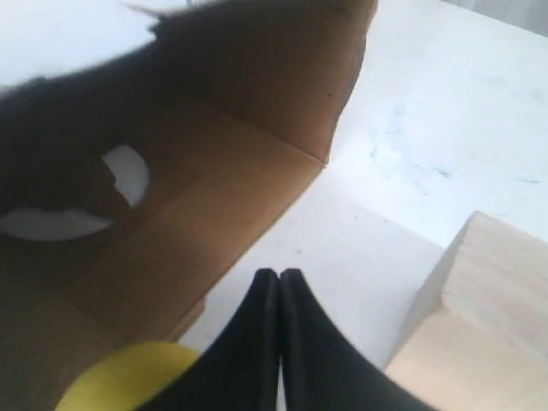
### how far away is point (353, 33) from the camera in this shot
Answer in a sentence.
The depth is 21.0 cm.

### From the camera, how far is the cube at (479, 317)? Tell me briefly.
Looks like 14.8 cm.

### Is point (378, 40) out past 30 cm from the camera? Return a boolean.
True

